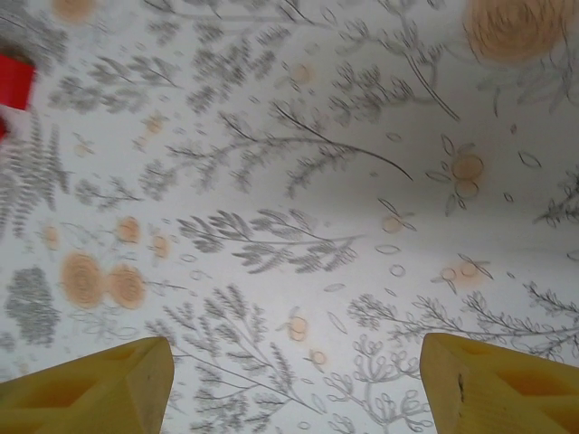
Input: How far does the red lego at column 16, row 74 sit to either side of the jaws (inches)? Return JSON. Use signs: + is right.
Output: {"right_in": -7.6}
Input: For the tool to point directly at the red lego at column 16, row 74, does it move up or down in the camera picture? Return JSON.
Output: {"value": "up"}
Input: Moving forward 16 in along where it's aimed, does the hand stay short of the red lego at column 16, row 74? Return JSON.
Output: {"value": false}
